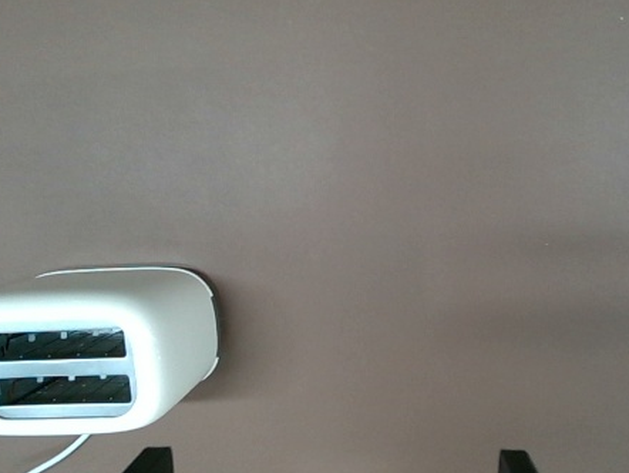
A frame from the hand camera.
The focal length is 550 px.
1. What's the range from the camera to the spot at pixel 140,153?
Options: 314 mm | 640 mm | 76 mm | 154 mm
640 mm
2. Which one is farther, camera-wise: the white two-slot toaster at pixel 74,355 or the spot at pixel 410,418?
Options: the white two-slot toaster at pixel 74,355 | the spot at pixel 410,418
the spot at pixel 410,418
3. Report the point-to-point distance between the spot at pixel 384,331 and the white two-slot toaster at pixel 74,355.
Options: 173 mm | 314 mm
314 mm
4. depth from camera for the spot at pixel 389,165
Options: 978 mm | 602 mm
602 mm
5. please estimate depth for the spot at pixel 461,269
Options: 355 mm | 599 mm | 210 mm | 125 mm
599 mm
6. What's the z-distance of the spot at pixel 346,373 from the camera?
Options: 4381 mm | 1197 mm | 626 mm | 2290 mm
626 mm
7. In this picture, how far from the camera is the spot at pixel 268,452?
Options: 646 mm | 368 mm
646 mm
